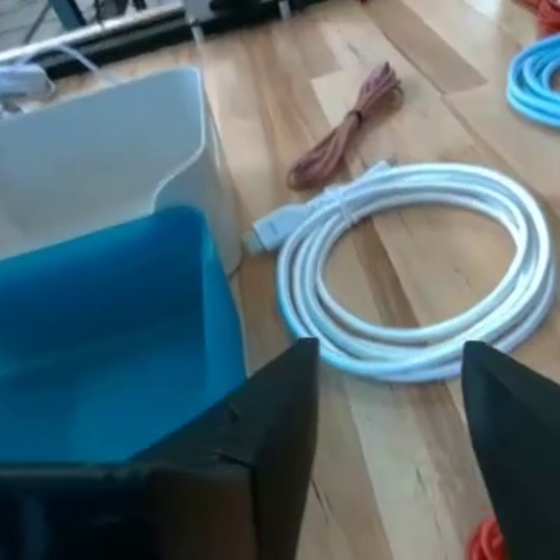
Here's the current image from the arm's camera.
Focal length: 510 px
Would a move to the left bring the gripper in line with the teal bin seen at (39,343)? Yes or no?
Yes

hand lined up w/ the white coil seen at (419,271) to within 2.2 cm? Yes or no?
No

How far ahead, along the approach direction, is the white coil seen at (419,271) from the gripper fingers? Reply in plain English.
Something like 16.8 cm.

Along the gripper's pointing direction, how far is the fingertip plane from the teal bin seen at (39,343)? Reply in plain English.
Roughly 15.2 cm.

